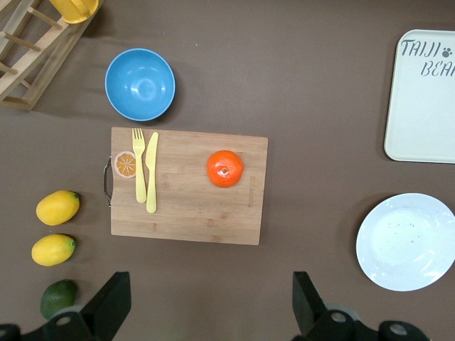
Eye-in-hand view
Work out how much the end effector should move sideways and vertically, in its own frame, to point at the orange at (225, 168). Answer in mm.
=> 2 millimeters right, 39 millimeters up
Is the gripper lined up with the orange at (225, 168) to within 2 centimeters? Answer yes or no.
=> No
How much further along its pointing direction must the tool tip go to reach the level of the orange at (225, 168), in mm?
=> 374 millimeters
